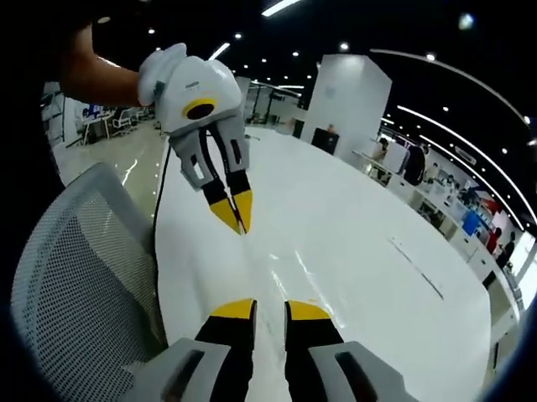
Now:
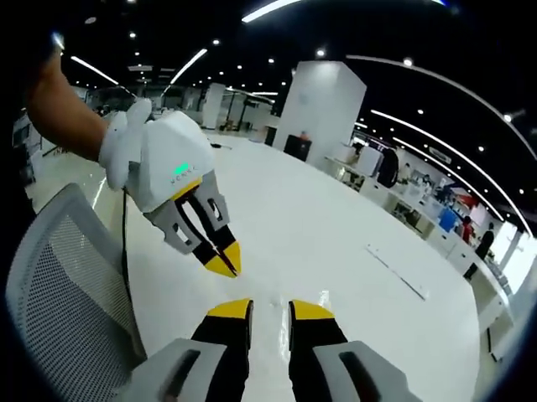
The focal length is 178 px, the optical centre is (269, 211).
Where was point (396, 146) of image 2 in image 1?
[423, 144]
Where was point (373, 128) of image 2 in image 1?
[400, 125]
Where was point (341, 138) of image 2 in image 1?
[368, 133]
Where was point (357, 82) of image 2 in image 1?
[382, 76]
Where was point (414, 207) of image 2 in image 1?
[439, 207]
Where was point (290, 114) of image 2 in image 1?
[317, 107]
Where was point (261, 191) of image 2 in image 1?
[288, 179]
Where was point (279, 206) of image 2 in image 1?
[306, 194]
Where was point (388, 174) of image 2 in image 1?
[414, 172]
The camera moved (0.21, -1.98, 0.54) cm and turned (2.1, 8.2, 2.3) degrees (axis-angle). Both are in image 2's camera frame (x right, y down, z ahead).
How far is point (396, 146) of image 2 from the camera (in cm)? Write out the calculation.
In image 1: (423, 144)
Lens distortion: too large to triangulate
Depth by eye ≈ 388.2 cm
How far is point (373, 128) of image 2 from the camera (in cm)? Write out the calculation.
In image 1: (400, 125)
Lens distortion: too large to triangulate
Depth by eye ≈ 395.8 cm
